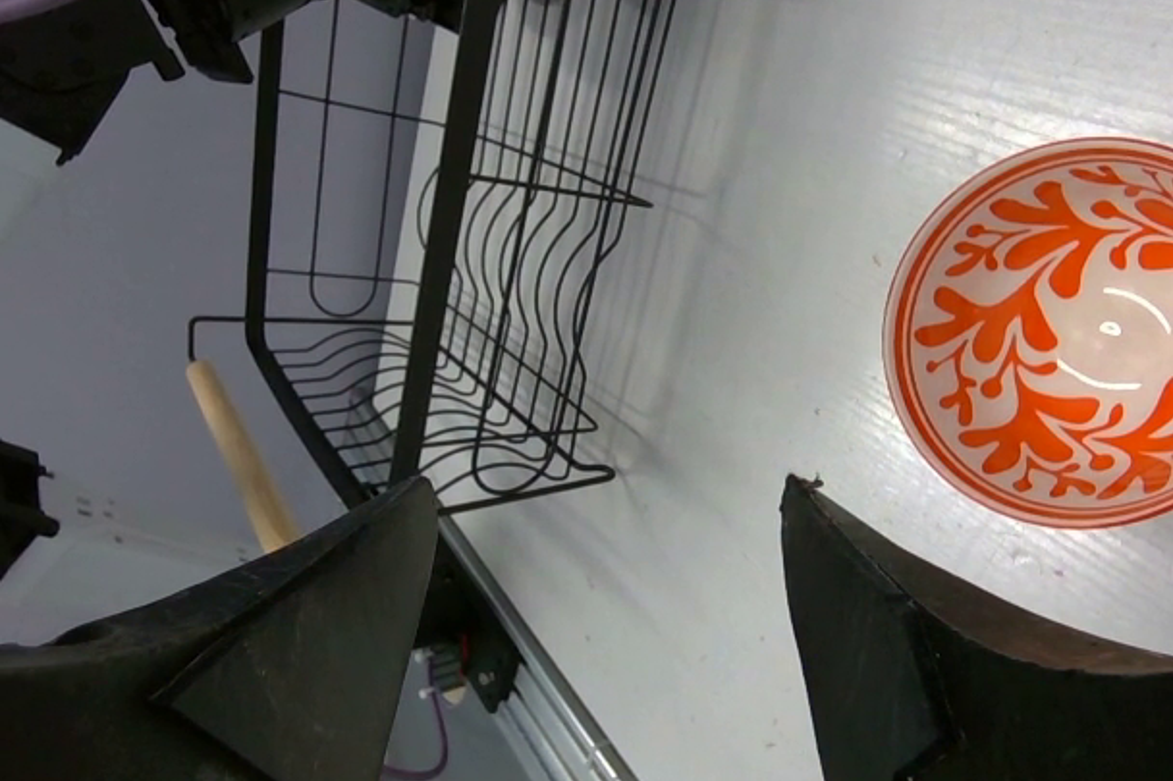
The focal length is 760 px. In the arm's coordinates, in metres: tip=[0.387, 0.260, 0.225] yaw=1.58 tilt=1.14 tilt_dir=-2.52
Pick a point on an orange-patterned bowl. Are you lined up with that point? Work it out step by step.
Orange-patterned bowl: at (1062, 319)
Going straight down, the gripper lands at: (1020, 445)
Error right in the picture ≈ 0.005 m
Error up in the picture ≈ 0.044 m
Picture right, in the arm's axes = (cos(yaw), sin(yaw)) = (cos(1.58), sin(1.58)) = (-0.009, 1.000)
Picture up, in the arm's axes = (-sin(yaw), cos(yaw)) = (-1.000, -0.009)
Move = error right × picture right + error up × picture up = 0.005 × (-0.009, 1.000) + 0.044 × (-1.000, -0.009) = (-0.044, 0.005) m
New position = tip + move = (0.387, 0.260) + (-0.044, 0.005) = (0.343, 0.265) m
Distance to move = √((-0.044)² + 0.005²) = 0.044 m
Lined up (within 0.02 m)? 0.044 ≥ 0.02, so no
